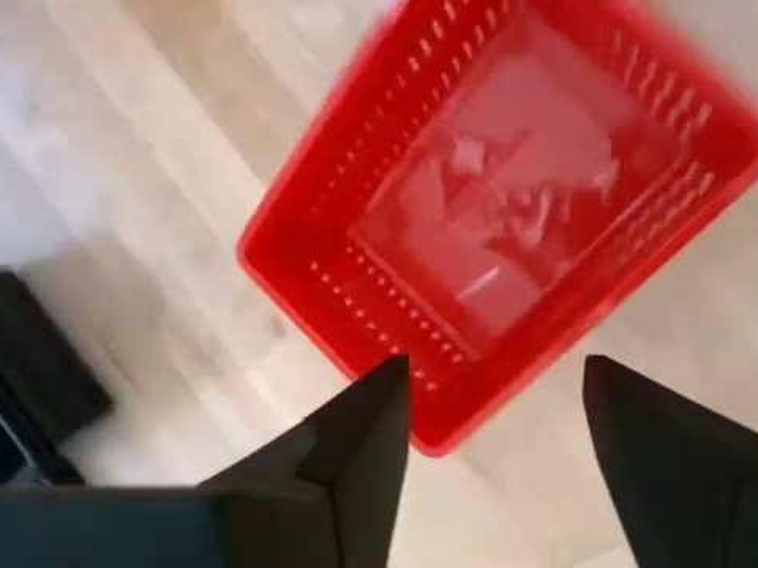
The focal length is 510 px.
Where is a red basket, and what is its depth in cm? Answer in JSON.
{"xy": [532, 144], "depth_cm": 21.4}
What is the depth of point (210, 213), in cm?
28.8
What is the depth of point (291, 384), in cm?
29.8
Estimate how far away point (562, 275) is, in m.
0.225
